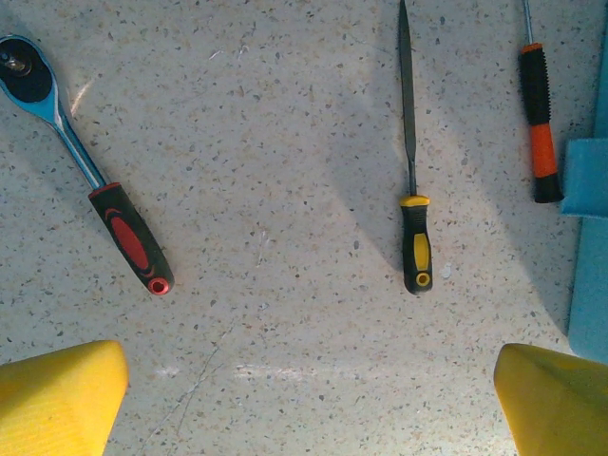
Operator: does the spot at pixel (113, 80) sit closer to the lens than the spot at pixel (478, 428) does
(Y/N)
Robot: Y
Operator: From where this photo was taken, how far away is the spot at pixel (480, 374)? Tell me briefly.
Robot: Close to 25.6 centimetres.
Operator: Guess how far the spot at pixel (9, 272) is from the lens. Tell me briefly.
Robot: Somewhere near 21.0 centimetres.
Operator: Quick sanity check: the spot at pixel (220, 386) more than 50 centimetres out from the camera? (Y/N)
Robot: N
